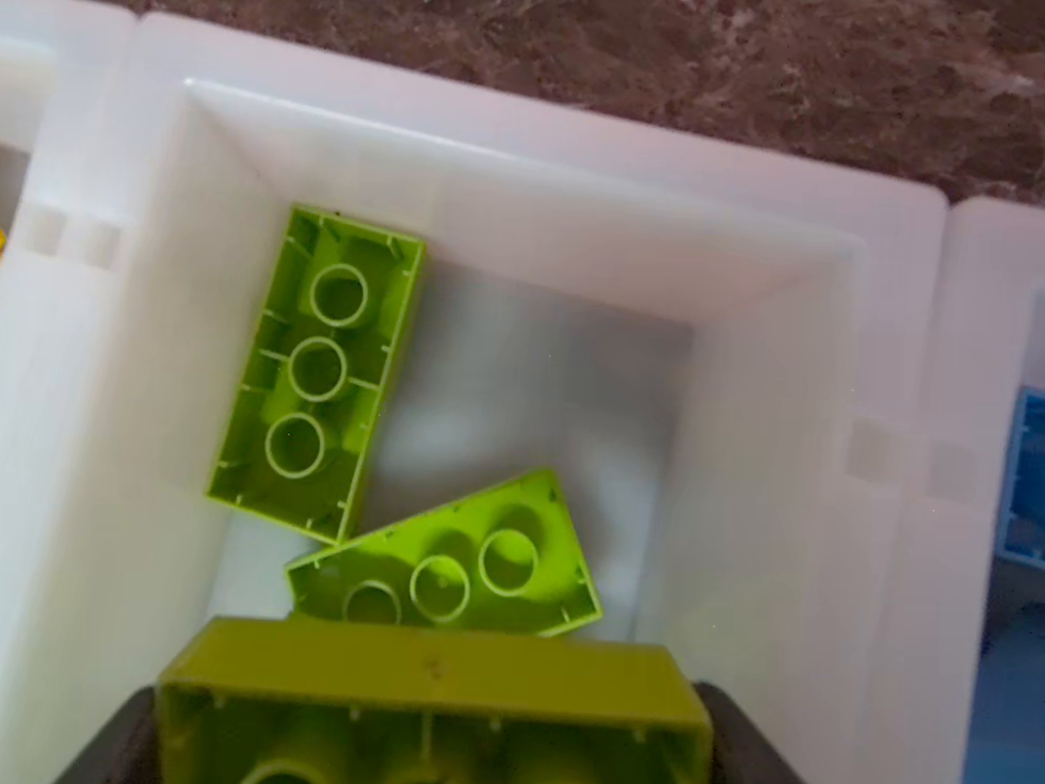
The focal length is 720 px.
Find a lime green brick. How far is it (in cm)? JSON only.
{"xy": [401, 777], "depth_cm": 7.8}
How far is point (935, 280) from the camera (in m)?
0.095
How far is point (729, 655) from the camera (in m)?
0.108
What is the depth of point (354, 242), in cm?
16.2
